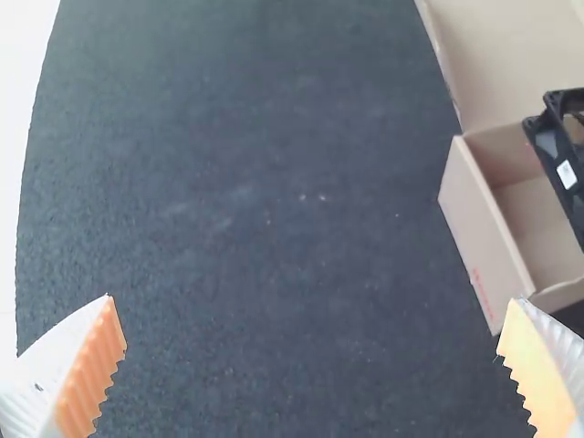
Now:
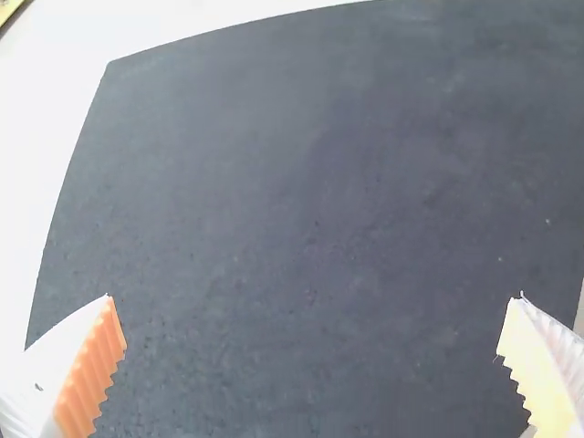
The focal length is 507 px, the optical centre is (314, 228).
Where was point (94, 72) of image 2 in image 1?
out of view
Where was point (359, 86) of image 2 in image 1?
out of view
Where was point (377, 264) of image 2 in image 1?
[317, 69]
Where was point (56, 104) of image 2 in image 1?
[24, 9]
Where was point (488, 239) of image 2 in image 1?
[400, 52]
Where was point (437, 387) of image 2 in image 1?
[376, 142]
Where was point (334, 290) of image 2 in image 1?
[286, 87]
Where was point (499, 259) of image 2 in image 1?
[410, 63]
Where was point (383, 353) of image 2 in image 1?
[331, 123]
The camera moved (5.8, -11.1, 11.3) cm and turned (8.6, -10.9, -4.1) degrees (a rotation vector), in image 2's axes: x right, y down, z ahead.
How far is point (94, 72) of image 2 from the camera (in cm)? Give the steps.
Match in image 1: out of view, so can't triangulate
Estimated depth ≈ 69.7 cm
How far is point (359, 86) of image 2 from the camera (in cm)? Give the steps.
Match in image 1: out of view, so can't triangulate
Estimated depth ≈ 53.9 cm
